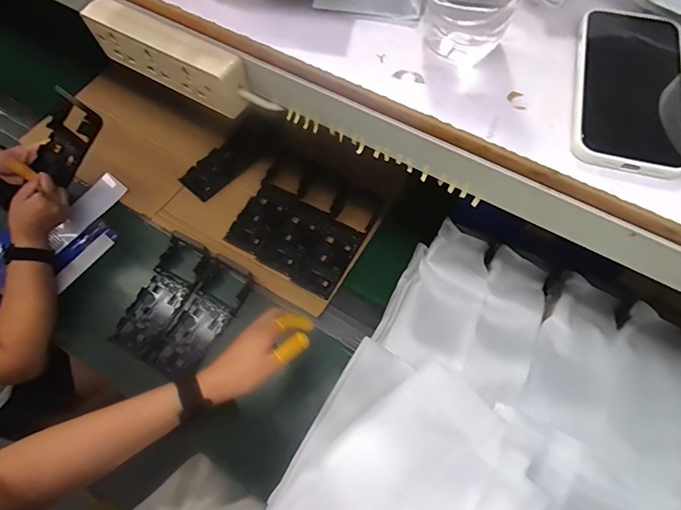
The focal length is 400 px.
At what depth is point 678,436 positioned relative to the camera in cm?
45.6

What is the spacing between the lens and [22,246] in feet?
2.273

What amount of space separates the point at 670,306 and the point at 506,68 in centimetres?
51.1

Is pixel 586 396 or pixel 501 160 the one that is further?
pixel 586 396

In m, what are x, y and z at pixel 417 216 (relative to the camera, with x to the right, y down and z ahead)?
(0.144, -0.072, 0.755)

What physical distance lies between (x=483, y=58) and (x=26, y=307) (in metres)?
0.777

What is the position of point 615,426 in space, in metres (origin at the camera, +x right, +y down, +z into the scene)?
(0.315, 0.197, 0.464)

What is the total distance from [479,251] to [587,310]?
6.15 inches

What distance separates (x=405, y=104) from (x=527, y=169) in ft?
0.335

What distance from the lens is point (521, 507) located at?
40.3cm

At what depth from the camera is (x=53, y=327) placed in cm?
71.4

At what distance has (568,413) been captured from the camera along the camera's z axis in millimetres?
474

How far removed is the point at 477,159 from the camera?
29.8 centimetres

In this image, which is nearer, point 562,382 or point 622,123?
point 622,123

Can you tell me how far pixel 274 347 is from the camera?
48.4 cm

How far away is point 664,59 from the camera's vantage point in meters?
0.305

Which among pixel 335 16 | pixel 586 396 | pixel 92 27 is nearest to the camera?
pixel 335 16

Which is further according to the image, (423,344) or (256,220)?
(256,220)

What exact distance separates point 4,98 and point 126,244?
0.578 metres

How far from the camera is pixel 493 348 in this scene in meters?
0.519

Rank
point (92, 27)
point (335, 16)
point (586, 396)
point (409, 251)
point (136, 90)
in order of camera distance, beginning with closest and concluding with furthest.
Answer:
point (335, 16)
point (92, 27)
point (586, 396)
point (409, 251)
point (136, 90)

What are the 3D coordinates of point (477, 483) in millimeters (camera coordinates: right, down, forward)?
(145, 242, 427)

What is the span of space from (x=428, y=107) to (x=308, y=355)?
0.570 metres
